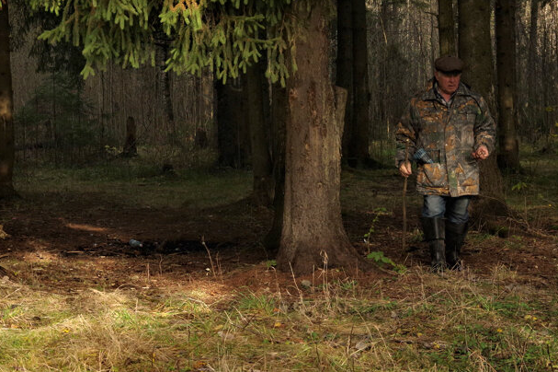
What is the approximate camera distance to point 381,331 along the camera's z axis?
6055 mm

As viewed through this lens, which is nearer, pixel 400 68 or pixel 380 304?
pixel 380 304

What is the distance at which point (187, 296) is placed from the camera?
7206 mm

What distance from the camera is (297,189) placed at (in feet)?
25.7

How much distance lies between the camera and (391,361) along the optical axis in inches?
211

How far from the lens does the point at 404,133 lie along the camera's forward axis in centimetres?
823

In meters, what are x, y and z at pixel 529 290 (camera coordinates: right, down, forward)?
(2.05, 0.85, 7.23)

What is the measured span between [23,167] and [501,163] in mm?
11485

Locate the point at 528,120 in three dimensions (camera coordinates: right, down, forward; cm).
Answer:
(692, -188, 2408)

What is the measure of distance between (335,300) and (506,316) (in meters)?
1.26

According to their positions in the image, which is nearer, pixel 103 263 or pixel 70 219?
pixel 103 263

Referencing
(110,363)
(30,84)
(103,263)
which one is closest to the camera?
(110,363)

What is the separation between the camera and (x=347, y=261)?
7855 millimetres

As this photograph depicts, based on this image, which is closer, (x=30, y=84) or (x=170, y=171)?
(x=170, y=171)

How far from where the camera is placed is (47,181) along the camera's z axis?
57.7 ft

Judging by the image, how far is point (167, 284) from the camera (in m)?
7.85

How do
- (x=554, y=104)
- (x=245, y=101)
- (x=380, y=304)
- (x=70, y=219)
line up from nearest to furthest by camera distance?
(x=380, y=304) < (x=70, y=219) < (x=245, y=101) < (x=554, y=104)

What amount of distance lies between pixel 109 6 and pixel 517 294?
403cm

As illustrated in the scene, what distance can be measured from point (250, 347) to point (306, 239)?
7.27 feet

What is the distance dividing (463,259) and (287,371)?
388 cm

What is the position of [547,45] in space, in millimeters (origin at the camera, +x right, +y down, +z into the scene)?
(8446, -4479, 27146)

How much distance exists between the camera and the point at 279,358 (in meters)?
5.48

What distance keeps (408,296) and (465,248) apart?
7.67 feet
